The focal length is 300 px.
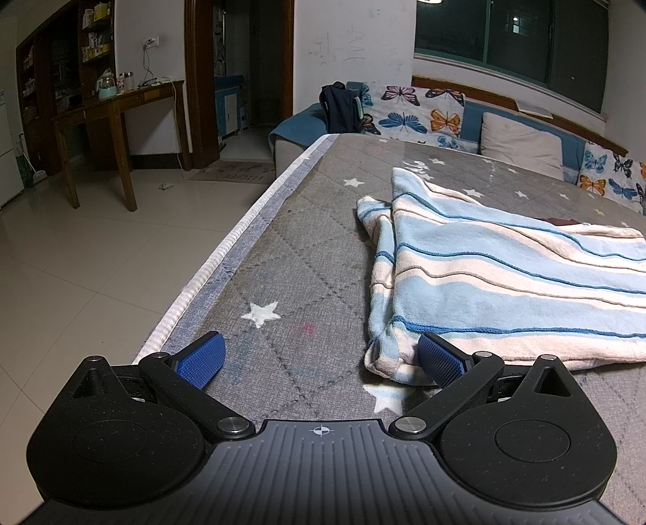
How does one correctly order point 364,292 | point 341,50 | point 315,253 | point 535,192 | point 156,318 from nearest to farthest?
point 364,292 → point 315,253 → point 535,192 → point 156,318 → point 341,50

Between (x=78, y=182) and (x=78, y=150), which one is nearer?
(x=78, y=182)

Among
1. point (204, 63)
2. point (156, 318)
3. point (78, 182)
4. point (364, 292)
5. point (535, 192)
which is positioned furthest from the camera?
point (78, 182)

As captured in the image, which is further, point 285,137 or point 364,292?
point 285,137

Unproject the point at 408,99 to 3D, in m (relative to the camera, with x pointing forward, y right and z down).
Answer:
(1.457, 0.480, -0.924)

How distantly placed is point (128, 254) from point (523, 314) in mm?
1642

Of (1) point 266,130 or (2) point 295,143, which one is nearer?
(2) point 295,143

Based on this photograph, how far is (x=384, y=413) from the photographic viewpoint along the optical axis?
4.93 inches

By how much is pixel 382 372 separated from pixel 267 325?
70 millimetres

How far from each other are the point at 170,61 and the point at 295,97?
3.565 feet

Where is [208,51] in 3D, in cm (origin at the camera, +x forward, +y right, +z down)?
(183.4, -91.1, -170.7)

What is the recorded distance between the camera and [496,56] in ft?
5.864

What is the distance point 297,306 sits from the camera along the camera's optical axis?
0.180 m

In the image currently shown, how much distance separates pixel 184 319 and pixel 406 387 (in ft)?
0.429

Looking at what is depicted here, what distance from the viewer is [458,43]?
181.6cm

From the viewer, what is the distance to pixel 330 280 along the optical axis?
0.200m

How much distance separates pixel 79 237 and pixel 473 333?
2.099 m

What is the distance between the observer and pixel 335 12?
1.411 m

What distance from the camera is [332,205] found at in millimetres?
289

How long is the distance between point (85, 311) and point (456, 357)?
142.4 cm

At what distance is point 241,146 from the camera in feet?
8.843

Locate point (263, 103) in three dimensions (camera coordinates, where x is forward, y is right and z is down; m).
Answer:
(3.156, -0.700, -1.911)

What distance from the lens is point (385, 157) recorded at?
0.427 m
